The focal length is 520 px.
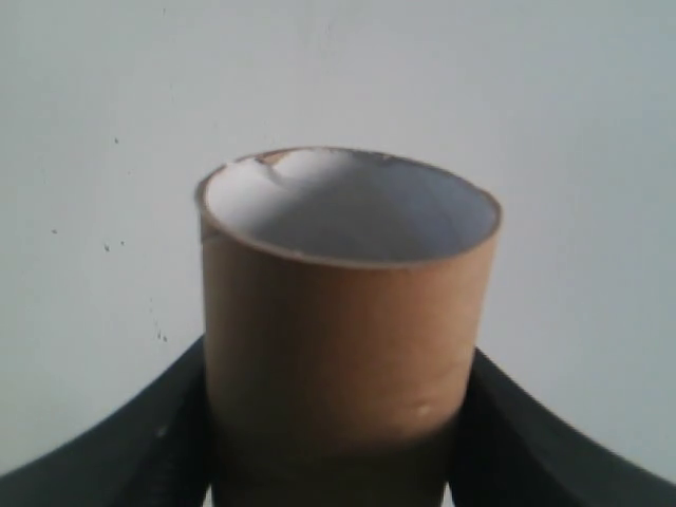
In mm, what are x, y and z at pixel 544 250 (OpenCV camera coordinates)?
(202, 18, 509)

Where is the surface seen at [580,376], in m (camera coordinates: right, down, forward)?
(0.240, 0.142, 0.516)

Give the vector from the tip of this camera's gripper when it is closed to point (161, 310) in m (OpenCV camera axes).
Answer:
(-0.219, 0.066, 0.535)

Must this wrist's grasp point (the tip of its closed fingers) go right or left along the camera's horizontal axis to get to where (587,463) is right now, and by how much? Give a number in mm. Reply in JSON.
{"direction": "right", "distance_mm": 34}

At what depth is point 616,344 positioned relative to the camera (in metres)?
0.50

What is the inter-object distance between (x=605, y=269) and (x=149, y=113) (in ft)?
1.70

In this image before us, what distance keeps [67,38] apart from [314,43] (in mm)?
311

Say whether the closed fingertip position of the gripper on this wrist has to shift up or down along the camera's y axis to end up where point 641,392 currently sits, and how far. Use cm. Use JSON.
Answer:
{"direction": "down", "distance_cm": 12.2}

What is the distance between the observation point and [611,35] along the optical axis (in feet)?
1.56

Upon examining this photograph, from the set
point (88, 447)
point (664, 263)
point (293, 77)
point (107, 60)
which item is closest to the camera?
point (88, 447)

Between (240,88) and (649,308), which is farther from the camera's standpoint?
(240,88)

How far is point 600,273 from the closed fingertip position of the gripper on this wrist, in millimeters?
451

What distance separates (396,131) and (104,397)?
52.0 centimetres

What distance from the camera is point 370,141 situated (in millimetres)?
549

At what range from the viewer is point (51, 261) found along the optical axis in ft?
2.26

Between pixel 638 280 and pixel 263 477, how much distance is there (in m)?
0.50

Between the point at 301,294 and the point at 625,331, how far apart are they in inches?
20.33

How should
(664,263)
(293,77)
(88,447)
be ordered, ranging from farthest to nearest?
1. (293,77)
2. (664,263)
3. (88,447)

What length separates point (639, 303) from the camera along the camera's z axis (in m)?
0.49

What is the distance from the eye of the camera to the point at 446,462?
0.10 meters

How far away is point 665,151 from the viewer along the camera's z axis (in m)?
0.47

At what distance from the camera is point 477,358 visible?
10.4cm

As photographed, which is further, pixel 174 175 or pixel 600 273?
pixel 174 175

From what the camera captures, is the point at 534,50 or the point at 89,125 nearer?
the point at 534,50

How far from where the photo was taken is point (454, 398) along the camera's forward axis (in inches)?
3.76

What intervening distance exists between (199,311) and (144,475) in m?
0.59

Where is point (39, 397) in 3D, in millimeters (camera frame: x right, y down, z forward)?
(-414, 231, 733)
